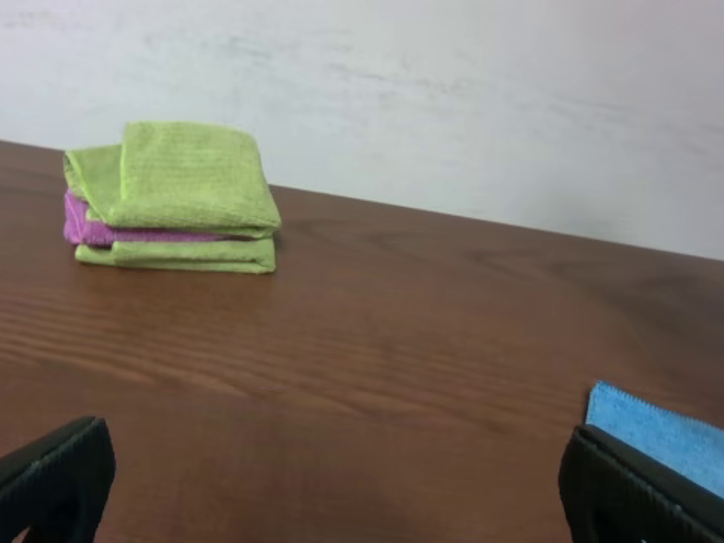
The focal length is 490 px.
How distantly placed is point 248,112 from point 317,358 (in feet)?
1.212

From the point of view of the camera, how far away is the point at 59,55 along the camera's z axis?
1.849 feet

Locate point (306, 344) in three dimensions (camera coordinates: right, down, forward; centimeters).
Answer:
(-4.2, 5.6, 37.3)

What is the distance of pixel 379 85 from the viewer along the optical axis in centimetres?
59.1

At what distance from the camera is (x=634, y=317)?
50.4cm

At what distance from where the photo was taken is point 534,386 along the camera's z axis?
0.383 metres

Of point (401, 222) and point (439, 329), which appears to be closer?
point (439, 329)

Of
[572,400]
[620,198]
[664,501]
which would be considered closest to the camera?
[664,501]

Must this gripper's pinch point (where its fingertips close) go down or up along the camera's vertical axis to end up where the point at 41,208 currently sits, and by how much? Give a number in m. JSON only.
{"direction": "up", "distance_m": 0.096}

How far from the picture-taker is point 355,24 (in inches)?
22.16

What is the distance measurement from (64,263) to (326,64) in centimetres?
36.6

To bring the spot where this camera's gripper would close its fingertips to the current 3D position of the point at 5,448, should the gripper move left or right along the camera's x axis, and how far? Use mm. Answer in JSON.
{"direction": "left", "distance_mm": 188}

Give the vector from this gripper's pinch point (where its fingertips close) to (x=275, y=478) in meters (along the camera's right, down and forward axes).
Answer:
(-0.042, 0.083, 0.177)

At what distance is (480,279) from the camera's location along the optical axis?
1.667 ft

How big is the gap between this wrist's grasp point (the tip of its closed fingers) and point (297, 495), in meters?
0.196

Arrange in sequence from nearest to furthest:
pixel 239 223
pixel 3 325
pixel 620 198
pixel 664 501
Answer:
1. pixel 664 501
2. pixel 3 325
3. pixel 239 223
4. pixel 620 198

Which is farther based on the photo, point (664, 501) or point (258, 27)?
point (258, 27)

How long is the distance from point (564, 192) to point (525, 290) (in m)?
0.213

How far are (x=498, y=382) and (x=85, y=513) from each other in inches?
13.22

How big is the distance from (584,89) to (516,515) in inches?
20.01

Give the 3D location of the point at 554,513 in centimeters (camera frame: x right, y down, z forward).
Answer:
(11.1, 14.1, 28.9)

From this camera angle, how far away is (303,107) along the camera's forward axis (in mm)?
600

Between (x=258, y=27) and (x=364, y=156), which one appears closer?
(x=258, y=27)

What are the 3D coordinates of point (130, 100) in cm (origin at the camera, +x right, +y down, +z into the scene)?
(-28.7, -21.2, 58.9)

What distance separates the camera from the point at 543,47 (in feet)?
1.899

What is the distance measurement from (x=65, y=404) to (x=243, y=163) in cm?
25.8

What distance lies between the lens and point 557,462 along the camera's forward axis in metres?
0.323
